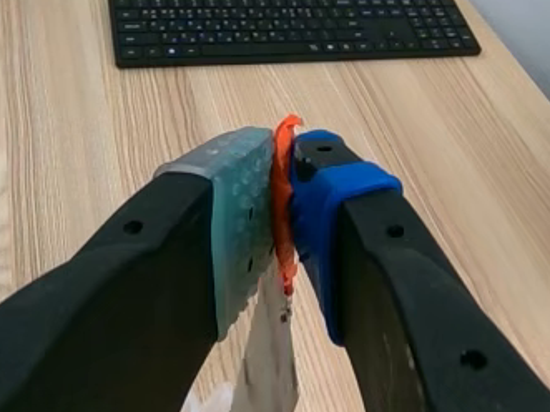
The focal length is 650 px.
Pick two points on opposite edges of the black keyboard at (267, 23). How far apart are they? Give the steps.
Actual size ≈ 40.5 cm
Opposite edges: (113, 28), (463, 18)
Size in the image = √((463 - 113)² + (28 - 18)²) = 350 px
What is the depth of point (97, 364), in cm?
7.3
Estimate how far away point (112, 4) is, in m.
0.68
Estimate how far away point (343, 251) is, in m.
0.10
